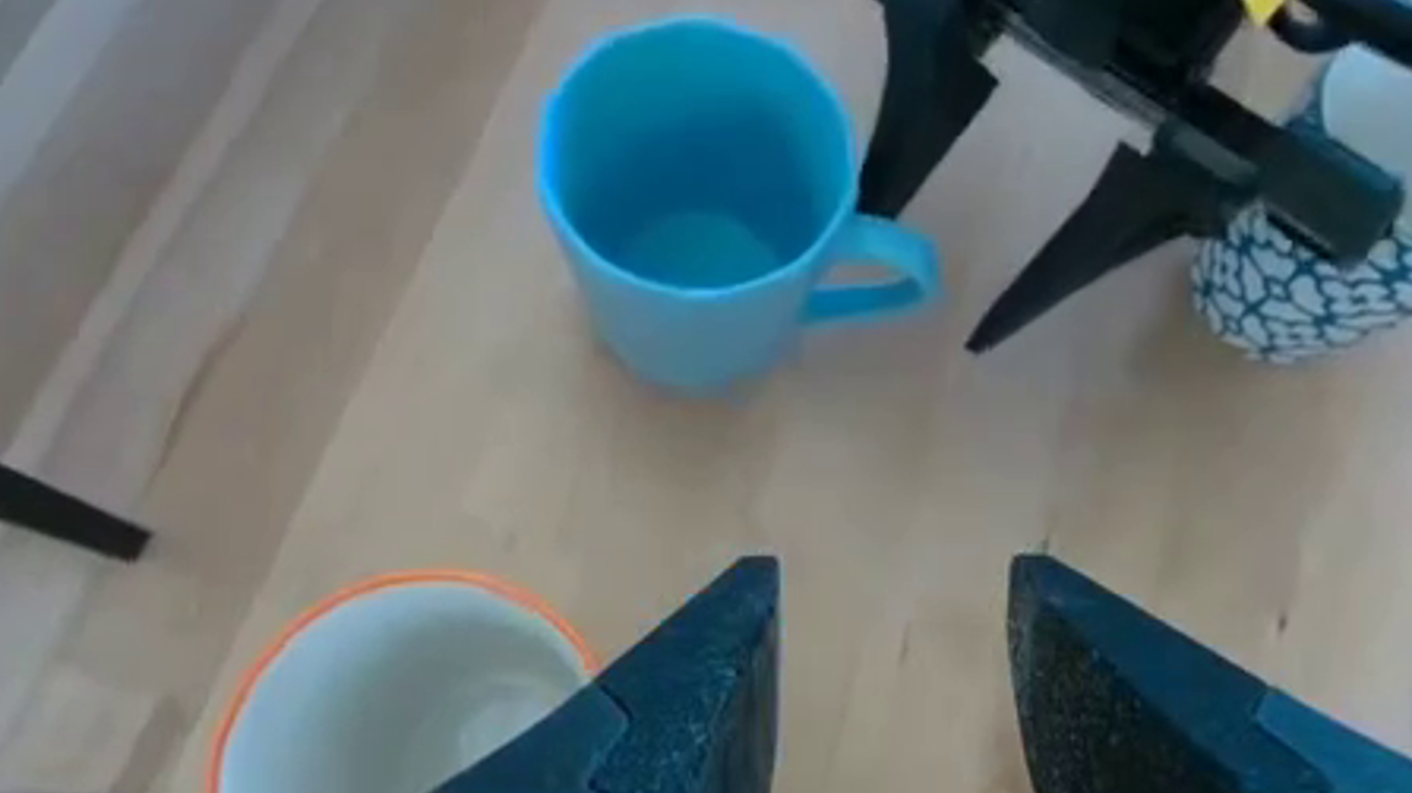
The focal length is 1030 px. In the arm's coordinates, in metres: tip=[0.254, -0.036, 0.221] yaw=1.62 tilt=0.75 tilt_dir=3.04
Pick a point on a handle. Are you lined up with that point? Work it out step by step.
Handle: pixel (876, 248)
Going straight down, the gripper lands at: (729, 752)
Offset right in the image ≈ 0.035 m
Offset up in the image ≈ 0.136 m
Image right, in the arm's axes = (cos(yaw), sin(yaw)) = (cos(1.62), sin(1.62)) = (-0.049, 0.999)
Image up, in the arm's axes = (-sin(yaw), cos(yaw)) = (-0.999, -0.049)
Move = offset right × image right + offset up × image up = 0.035 × (-0.049, 0.999) + 0.136 × (-0.999, -0.049) = (-0.138, 0.028) m
New position = tip + move = (0.254, -0.036) + (-0.138, 0.028) = (0.116, -0.008) m
Distance to move = √((-0.138)² + 0.028²) = 0.141 m
Lined up (within 0.02 m)? 0.141 ≥ 0.02, so no
